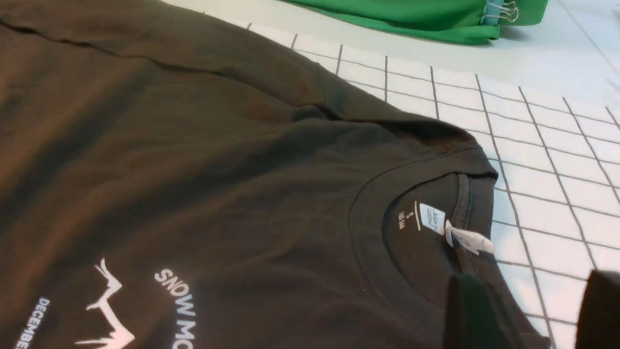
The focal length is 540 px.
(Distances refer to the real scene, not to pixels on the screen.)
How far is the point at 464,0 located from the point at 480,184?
298mm

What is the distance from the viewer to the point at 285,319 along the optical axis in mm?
251

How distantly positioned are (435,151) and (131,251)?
209mm

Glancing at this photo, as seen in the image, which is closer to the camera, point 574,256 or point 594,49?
point 574,256

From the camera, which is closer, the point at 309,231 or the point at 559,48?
the point at 309,231

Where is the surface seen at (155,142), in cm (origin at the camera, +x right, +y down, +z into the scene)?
(-9.5, -2.0, 34.0)

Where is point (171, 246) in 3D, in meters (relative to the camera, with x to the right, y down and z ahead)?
(-0.070, 0.037, 0.280)

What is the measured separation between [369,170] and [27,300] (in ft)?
0.648

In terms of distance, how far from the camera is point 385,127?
386 mm

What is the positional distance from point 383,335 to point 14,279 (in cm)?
16.8

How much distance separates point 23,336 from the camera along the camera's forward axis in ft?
0.762

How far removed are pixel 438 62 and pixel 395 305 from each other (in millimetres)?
334

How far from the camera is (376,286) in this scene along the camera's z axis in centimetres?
26.9

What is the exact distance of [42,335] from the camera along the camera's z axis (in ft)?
0.767

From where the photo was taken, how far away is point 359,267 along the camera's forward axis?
27.8cm

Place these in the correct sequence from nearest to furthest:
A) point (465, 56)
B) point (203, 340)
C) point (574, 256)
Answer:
1. point (203, 340)
2. point (574, 256)
3. point (465, 56)

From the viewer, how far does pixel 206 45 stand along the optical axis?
1.405 feet

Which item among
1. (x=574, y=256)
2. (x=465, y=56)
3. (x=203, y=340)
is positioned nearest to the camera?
(x=203, y=340)

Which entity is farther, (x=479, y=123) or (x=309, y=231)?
(x=479, y=123)

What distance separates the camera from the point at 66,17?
42.2 cm

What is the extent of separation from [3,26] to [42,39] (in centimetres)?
3.1

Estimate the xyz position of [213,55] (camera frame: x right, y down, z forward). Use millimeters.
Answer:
(-73, -91, 420)

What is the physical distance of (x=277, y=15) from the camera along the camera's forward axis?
552mm
